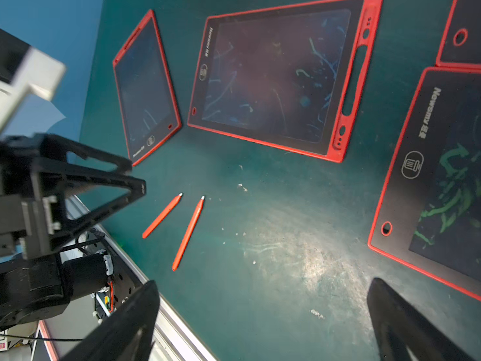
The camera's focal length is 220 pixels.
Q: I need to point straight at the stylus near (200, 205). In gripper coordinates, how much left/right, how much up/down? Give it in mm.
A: Move the gripper 85 millimeters left and 84 millimeters down.
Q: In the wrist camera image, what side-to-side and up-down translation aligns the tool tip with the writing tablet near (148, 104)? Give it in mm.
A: Jog 198 millimeters left and 15 millimeters up.
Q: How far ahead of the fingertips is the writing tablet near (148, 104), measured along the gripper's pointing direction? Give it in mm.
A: 325 millimeters in the pointing direction.
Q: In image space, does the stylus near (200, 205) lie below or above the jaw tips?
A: In the picture, the stylus near (200, 205) is above the jaw tips.
